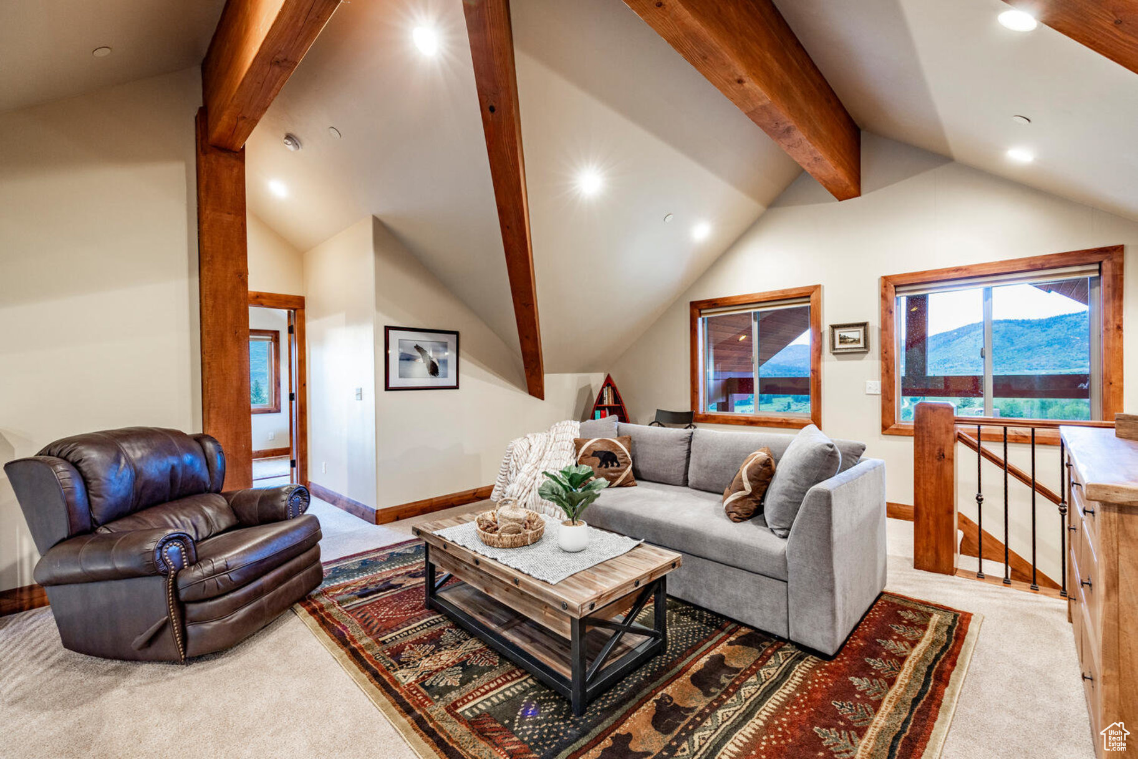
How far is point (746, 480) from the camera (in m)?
2.60
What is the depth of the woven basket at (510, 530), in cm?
224.8
